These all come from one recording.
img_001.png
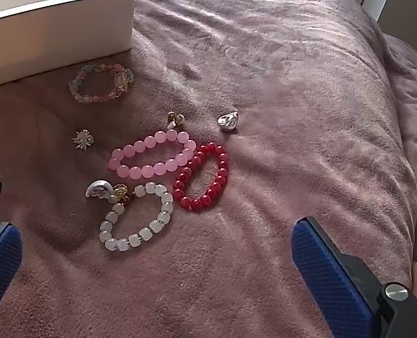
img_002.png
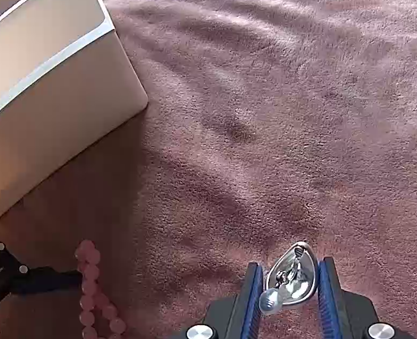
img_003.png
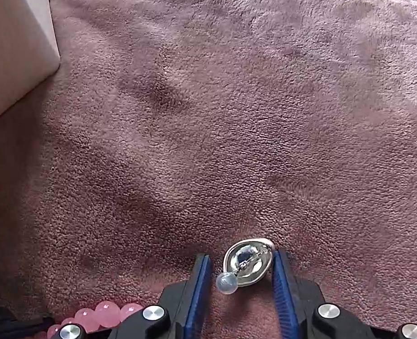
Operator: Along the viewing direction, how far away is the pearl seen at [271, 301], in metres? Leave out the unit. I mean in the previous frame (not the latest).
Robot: 0.106
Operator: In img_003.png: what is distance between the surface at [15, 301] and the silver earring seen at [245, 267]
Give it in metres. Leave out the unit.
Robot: 0.125
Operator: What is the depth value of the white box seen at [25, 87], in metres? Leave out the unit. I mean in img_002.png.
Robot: 0.199
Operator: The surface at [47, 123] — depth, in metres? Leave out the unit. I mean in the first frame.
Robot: 0.323
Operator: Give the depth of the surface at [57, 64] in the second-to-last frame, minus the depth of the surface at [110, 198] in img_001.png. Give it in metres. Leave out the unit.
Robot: -0.096
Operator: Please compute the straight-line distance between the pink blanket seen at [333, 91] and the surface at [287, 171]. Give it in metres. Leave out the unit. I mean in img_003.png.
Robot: 0.051
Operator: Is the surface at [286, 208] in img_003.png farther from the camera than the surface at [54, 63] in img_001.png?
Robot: no
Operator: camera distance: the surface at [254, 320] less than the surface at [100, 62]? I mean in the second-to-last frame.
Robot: yes
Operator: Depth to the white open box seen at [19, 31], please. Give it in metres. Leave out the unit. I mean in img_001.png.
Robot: 0.302
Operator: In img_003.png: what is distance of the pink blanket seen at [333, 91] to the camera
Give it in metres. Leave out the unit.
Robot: 0.130
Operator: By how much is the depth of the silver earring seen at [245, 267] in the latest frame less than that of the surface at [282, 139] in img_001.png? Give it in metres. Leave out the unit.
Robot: 0.251
